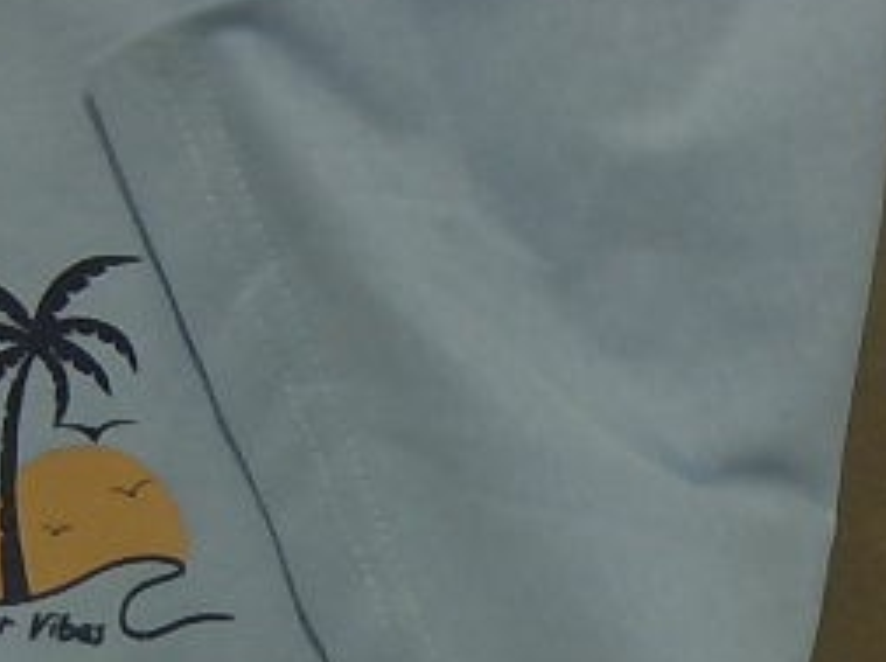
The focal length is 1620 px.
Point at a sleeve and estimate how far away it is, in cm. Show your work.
Location: (513, 218)
Edges: (171, 276), (848, 385)
Apparent size = sqrt((848 - 171)**2 + (385 - 276)**2) = 686 px
Real size ~ 12.0 cm
Distance = focal length * real size / apparent size = 1620 * 12.0 / 686 = 28.3 cm
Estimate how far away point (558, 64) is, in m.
0.289
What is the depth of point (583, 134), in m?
0.287
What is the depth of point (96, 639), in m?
0.279
